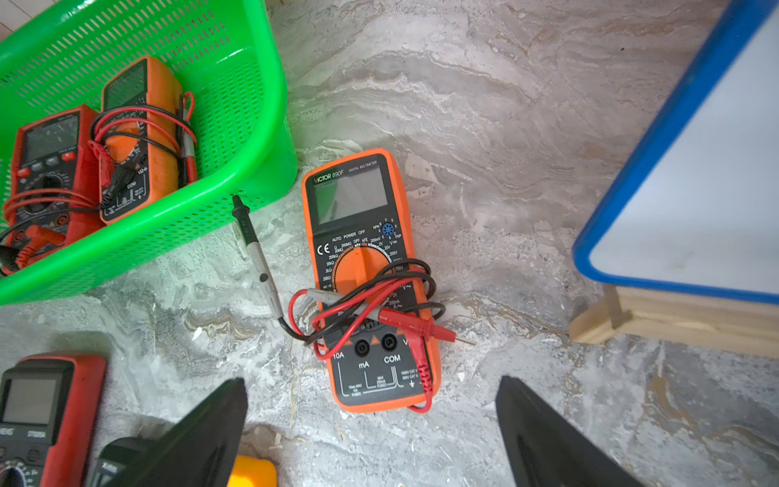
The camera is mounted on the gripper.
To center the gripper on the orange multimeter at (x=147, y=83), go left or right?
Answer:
left
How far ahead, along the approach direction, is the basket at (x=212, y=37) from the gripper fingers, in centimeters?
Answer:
31 centimeters
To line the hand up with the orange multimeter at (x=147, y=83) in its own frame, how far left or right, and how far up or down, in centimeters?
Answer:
left 23 centimeters; up 10 centimeters
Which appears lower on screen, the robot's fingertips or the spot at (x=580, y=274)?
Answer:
the robot's fingertips
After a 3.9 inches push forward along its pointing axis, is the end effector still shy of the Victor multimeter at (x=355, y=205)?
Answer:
yes
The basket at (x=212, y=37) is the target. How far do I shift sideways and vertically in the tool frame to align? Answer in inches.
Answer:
left 7 inches; up 6 inches
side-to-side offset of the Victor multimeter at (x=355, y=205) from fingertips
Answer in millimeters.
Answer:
left 16 millimeters
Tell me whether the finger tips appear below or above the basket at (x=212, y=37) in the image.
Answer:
below
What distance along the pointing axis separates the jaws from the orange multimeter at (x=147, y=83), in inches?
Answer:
10 inches
